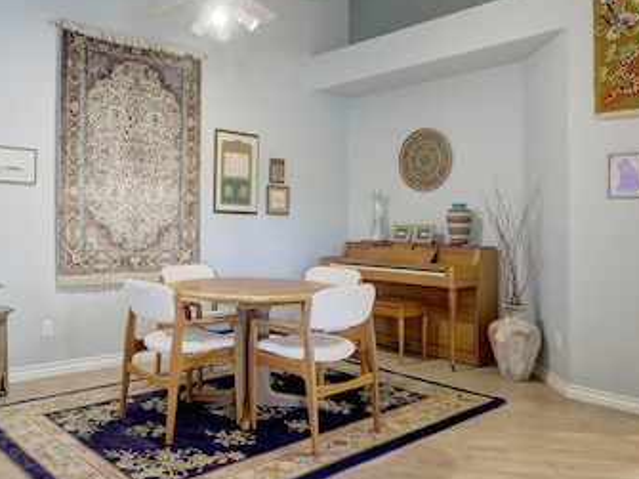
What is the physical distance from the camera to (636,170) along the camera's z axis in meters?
3.70

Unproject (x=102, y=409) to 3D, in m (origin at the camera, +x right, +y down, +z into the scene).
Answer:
(-1.29, 1.00, 3.21)

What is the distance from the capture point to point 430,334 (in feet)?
16.3

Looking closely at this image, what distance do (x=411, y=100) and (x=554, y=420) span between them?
3.14 m

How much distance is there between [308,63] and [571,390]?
358 cm

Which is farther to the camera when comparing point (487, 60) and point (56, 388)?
point (487, 60)

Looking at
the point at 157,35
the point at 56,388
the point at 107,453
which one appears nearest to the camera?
the point at 107,453

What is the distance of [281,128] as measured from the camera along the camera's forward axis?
17.6 feet

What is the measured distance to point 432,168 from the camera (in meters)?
5.37

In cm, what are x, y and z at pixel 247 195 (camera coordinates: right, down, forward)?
(-68, -40, 510)

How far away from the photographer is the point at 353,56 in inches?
207

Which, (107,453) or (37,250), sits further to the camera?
(37,250)

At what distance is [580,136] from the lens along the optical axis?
3911mm

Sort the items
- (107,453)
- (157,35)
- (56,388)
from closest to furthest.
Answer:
(107,453) → (56,388) → (157,35)

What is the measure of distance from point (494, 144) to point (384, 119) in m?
1.16

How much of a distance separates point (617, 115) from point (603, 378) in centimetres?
163

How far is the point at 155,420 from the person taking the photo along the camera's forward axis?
309 cm

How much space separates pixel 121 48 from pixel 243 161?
145cm

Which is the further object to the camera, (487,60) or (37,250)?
(487,60)

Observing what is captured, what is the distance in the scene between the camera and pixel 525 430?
3309mm

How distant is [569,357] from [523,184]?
4.80ft

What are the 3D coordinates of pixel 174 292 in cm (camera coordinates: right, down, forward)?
(-74, 27, 278)

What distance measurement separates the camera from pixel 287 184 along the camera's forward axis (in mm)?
5454
